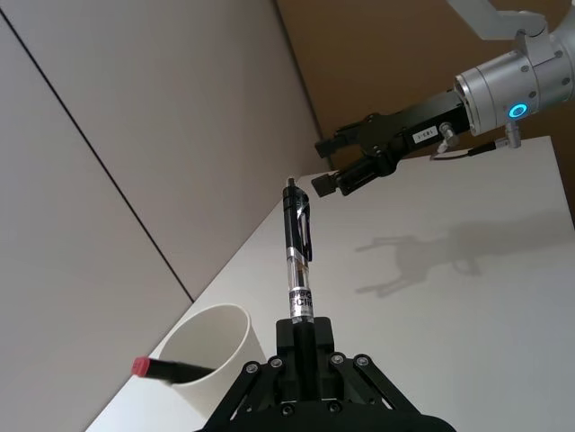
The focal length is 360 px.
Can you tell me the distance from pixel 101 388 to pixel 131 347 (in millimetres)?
58

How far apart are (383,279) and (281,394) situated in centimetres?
35.6

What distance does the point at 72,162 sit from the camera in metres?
0.44

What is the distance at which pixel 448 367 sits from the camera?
0.33m

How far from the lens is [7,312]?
37.3 cm

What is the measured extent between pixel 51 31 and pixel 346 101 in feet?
1.95

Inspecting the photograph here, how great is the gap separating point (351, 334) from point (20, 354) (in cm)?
36.4

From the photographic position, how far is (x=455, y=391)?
31.3cm

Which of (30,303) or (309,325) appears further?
(30,303)

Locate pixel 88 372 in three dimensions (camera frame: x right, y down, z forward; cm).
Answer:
(-24.8, 19.9, 43.5)

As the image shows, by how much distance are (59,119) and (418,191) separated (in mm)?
562

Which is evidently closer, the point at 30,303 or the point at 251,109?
the point at 30,303

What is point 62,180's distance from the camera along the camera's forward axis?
1.398 ft

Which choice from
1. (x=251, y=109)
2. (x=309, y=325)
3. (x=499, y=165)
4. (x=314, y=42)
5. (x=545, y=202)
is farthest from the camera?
(x=314, y=42)

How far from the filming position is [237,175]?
0.68m

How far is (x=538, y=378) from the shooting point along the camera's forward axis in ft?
0.98

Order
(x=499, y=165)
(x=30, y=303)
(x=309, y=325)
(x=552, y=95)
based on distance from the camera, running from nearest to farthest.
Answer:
(x=309, y=325)
(x=552, y=95)
(x=30, y=303)
(x=499, y=165)

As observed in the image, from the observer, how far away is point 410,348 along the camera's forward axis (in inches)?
14.40

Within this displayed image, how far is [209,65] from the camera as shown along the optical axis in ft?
2.07

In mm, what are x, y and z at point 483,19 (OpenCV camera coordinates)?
(152, -149, 274)

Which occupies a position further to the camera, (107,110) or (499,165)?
(499,165)

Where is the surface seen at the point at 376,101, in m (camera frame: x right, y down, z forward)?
(0.200, -0.250, 0.805)

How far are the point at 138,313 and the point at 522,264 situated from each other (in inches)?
19.75
